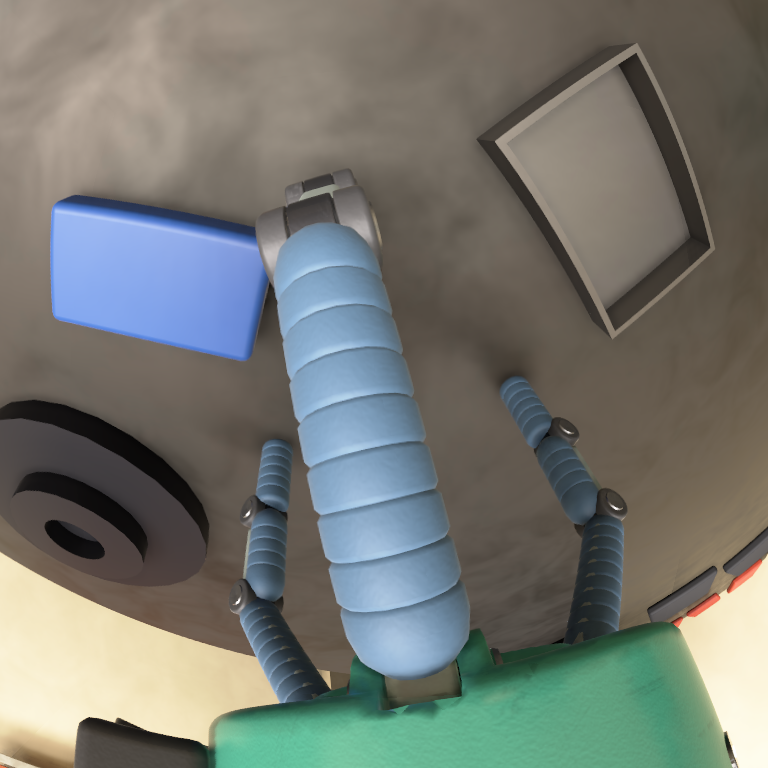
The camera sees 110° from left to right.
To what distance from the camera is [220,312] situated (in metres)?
0.133

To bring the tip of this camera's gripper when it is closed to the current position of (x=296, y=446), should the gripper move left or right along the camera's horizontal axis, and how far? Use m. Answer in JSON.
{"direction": "left", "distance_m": 0.042}

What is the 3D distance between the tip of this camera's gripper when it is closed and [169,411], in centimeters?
10.5

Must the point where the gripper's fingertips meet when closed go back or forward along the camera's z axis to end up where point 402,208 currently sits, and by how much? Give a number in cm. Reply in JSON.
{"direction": "back", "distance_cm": 3.8}

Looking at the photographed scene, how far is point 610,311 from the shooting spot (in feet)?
0.556

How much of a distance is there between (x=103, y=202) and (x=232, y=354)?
0.078m

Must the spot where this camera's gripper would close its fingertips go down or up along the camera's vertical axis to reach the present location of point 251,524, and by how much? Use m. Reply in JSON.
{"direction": "down", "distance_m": 0.072}

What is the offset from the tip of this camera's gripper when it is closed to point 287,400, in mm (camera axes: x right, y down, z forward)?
(-42, 18, 7)

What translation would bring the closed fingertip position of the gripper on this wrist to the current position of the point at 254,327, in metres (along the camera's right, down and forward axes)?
(-0.044, -0.010, -0.035)

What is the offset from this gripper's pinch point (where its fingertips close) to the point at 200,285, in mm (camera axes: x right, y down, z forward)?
(-61, -24, -50)

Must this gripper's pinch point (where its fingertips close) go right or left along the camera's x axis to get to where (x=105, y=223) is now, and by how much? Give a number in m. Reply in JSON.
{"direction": "left", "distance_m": 0.092}

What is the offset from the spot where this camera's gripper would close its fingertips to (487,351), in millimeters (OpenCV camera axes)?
(51, -5, 5)

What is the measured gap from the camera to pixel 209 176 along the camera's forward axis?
0.120 m

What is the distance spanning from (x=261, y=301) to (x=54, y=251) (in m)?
0.085

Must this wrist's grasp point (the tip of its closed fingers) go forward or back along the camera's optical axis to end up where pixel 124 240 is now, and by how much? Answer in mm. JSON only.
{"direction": "back", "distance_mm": 65}

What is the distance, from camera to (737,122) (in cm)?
11.5

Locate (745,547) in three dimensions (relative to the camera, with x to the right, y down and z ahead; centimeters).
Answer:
(83.1, 37.6, 59.4)

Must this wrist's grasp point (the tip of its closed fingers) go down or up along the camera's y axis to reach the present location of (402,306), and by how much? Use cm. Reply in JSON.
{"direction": "up", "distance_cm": 2.1}

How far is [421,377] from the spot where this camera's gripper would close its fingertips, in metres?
0.024

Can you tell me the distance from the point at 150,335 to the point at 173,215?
46 mm
